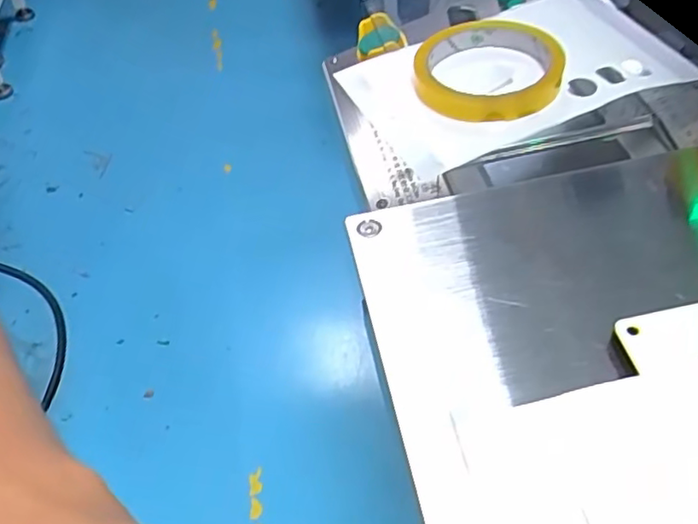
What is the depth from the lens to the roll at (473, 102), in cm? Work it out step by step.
Edges: (412, 68), (565, 68)
Physical size parallel to the image plane ≈ 10.0 cm
Size in pixels = 565 − 412 = 153 px
Focal length ≈ 640 px
Distance from the camera = focal length × physical size / size in pixels = 640 × 10.0 / 153 = 41.8 cm
